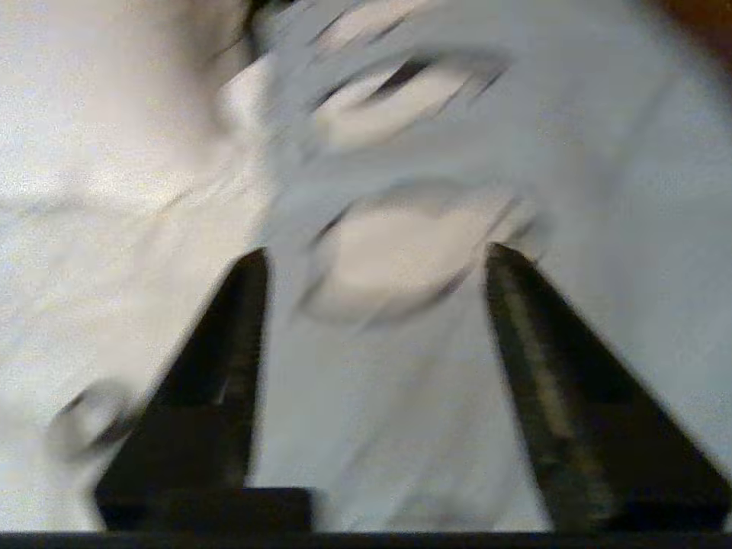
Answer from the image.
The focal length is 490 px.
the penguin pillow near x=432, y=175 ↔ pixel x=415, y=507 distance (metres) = 0.16
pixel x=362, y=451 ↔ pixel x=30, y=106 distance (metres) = 0.57
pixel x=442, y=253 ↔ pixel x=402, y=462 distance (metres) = 0.10
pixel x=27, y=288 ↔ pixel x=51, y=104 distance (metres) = 0.21
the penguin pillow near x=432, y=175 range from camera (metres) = 0.26
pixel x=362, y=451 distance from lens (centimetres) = 22
